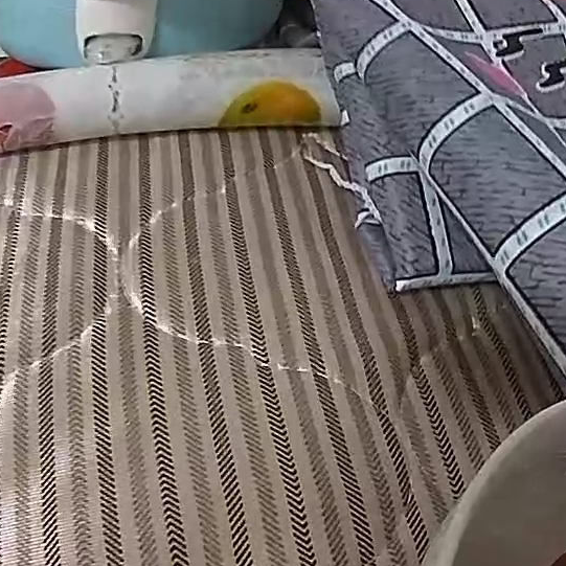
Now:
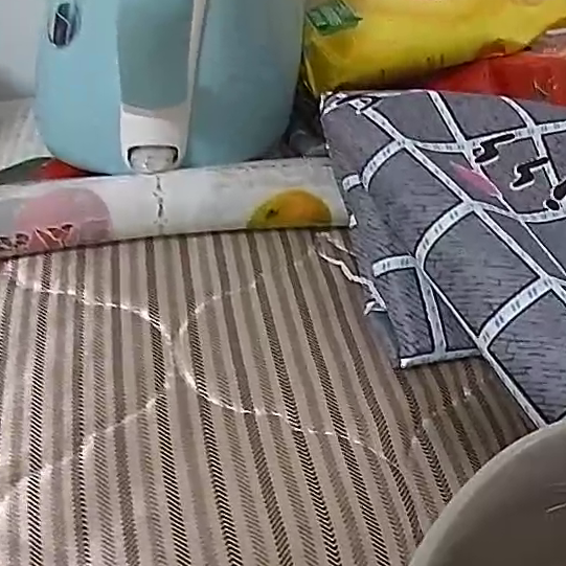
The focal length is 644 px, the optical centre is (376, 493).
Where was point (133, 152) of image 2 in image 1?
[89, 42]
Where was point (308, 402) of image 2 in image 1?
[278, 331]
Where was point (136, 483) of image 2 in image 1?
[61, 432]
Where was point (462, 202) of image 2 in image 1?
[480, 93]
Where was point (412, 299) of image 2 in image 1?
[413, 209]
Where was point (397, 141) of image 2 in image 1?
[401, 23]
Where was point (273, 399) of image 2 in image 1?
[236, 326]
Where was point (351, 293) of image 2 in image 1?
[339, 201]
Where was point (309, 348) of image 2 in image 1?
[284, 265]
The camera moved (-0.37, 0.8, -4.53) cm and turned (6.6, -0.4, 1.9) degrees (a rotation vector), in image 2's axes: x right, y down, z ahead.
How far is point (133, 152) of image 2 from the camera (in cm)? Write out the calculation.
Match in image 1: (89, 42)
Lens distortion: too large to triangulate
Estimated depth ≈ 25.2 cm
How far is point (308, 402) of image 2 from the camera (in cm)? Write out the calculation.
Match in image 1: (278, 331)
Lens distortion: small
Corrected for the turn = (278, 331) rotated by (-6.6, 0.4, -1.9) degrees = (281, 411)
Parallax in x = 281 − 308 = -27 px
Pixels from centre = 281 − 376 = -95 px
Depth = (focal length × move right − pixels from centre × move ahead) / parallax = (644 × (-0.37) − (-95) × (-4.53)) / (-27) = (-238.28 − 430.35) / (-27) = -668.63 / (-27) = 24.8 cm
